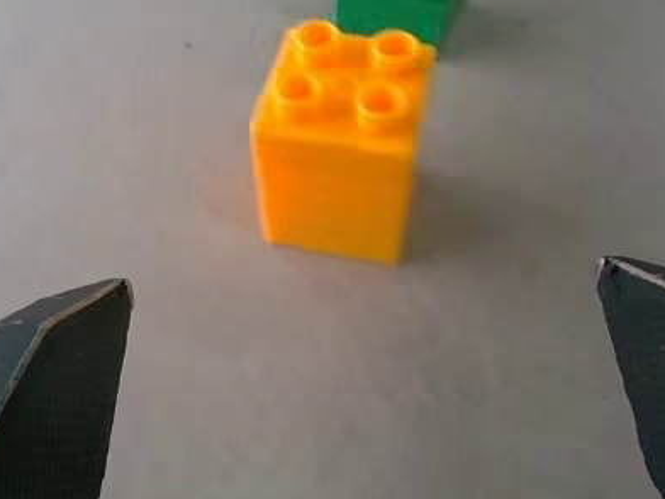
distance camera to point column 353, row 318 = 14.4 cm
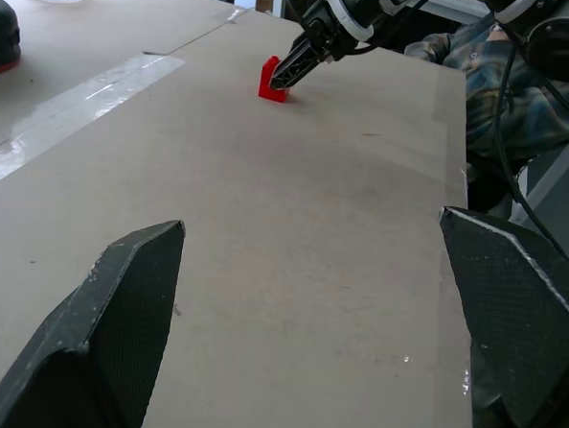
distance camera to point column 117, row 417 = 6.4 cm
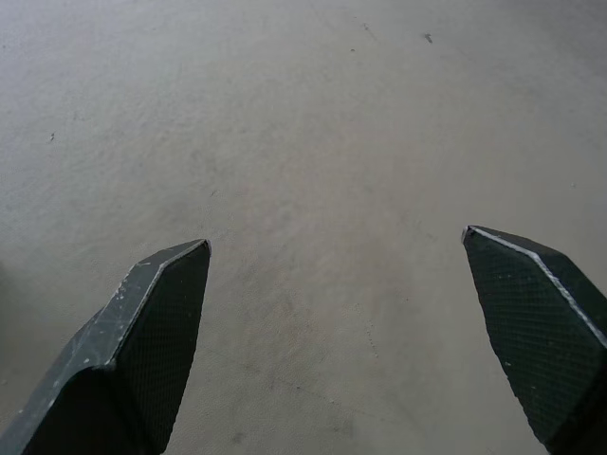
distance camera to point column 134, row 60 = 16.8 cm
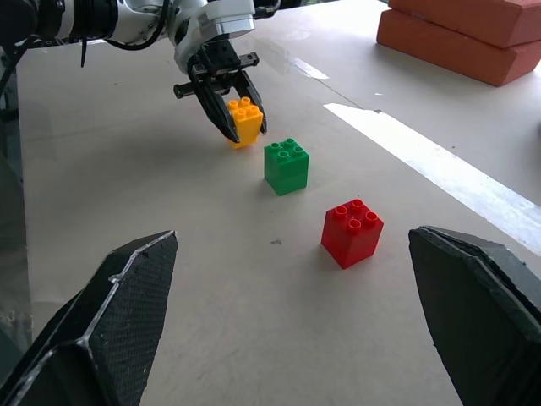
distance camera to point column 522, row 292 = 6.2 cm
